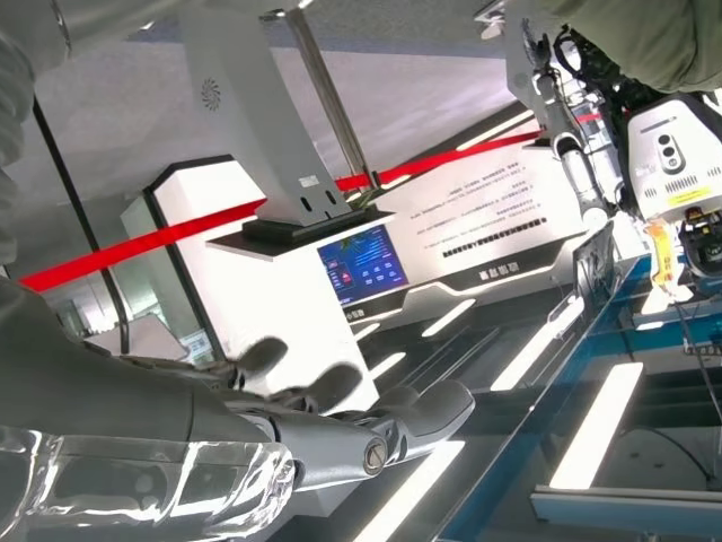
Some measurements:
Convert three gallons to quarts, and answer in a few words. Twelve quarts
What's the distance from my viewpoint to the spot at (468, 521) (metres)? 2.4 m
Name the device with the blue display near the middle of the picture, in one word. Screen
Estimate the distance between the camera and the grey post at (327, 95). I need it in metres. 1.9 m
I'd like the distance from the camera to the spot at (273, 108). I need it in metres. 1.4 m
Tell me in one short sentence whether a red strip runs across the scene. Yes, a red strip runs across the scene.
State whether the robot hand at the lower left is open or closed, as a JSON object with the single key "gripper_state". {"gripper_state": "open"}
